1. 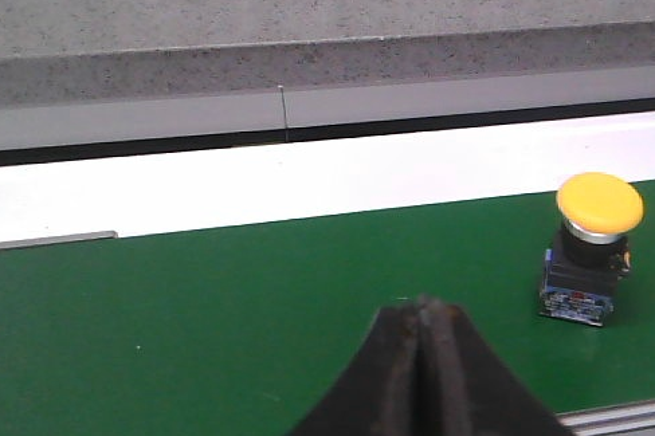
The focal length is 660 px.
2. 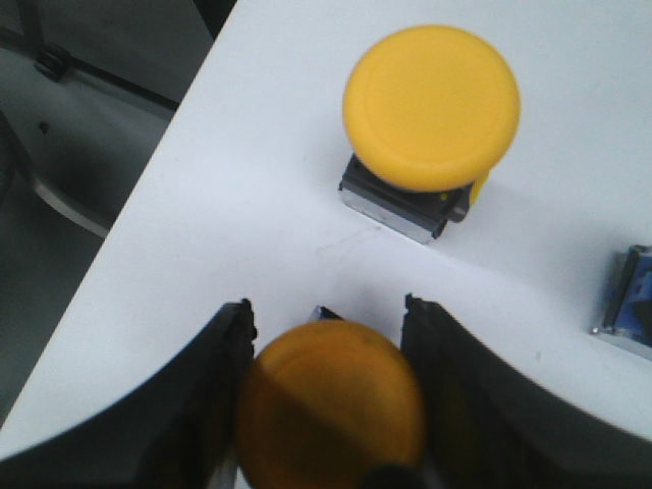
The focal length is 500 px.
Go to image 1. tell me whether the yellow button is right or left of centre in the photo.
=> right
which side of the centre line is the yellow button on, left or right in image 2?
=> right
